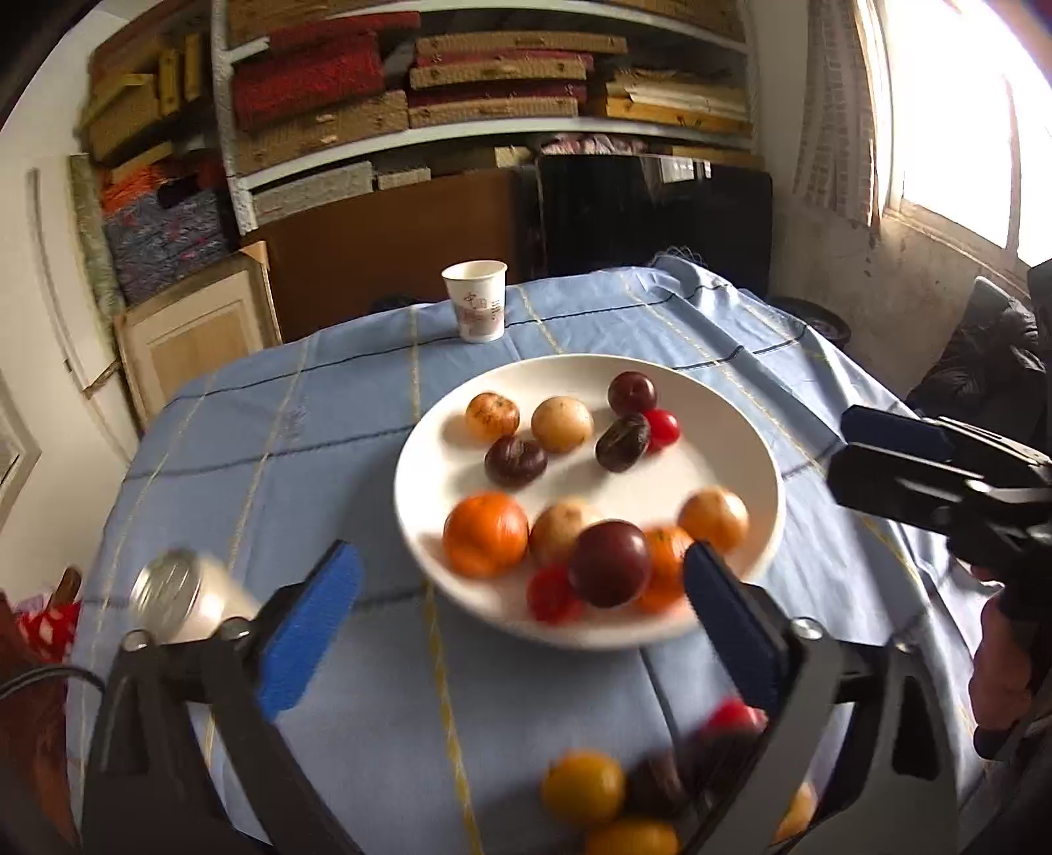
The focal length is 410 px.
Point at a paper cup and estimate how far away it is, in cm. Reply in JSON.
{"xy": [473, 283], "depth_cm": 41.0}
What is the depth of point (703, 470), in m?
0.276
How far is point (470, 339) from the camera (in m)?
0.463
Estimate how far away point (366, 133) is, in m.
0.866
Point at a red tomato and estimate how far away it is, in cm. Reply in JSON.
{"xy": [553, 604], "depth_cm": 17.7}
